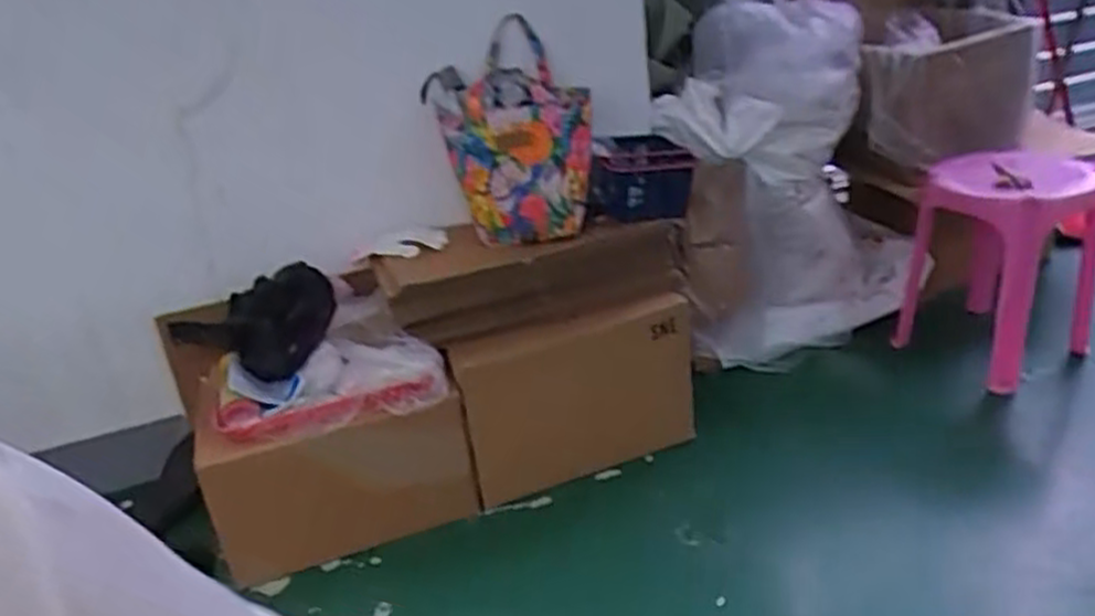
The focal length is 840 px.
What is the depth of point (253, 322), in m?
1.510
